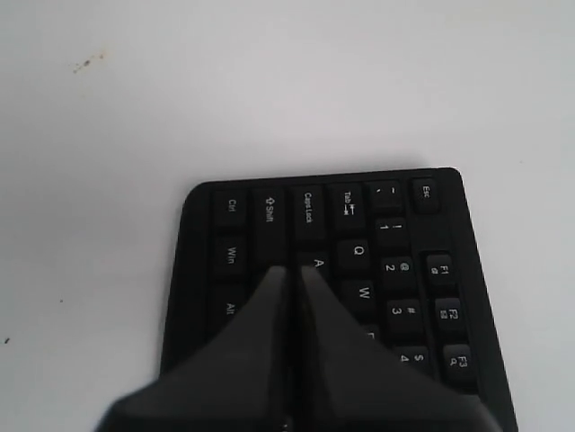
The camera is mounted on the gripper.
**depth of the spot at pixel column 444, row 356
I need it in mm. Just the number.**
183

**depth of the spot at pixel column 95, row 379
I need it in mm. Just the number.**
201

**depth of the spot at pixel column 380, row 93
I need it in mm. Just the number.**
264

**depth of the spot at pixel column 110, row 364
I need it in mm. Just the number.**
203

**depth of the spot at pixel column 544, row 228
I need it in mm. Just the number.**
230

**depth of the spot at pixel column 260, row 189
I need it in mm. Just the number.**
219

